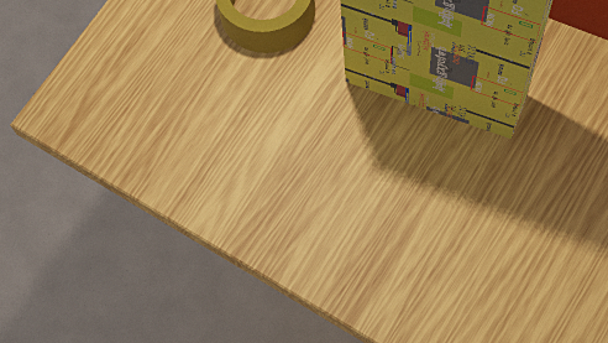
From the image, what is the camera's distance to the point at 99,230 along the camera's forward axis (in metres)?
2.086

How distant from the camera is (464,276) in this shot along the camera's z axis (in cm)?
116.8

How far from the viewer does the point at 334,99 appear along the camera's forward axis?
1.247 meters

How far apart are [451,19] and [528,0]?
0.314ft

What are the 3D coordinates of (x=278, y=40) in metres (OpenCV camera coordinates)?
(-0.027, -0.139, 1.249)

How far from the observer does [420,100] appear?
4.008ft

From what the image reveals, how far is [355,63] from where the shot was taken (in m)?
1.203

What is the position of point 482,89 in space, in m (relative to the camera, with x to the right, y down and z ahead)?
(0.174, -0.080, 1.141)

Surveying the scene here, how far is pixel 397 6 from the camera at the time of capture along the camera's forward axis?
1.059 meters

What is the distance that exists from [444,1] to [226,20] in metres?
0.302

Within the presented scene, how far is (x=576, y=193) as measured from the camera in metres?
1.192

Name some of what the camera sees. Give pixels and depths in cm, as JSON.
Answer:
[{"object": "box", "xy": [443, 0], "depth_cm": 101.7}]

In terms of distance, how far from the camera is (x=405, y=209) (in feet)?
3.929
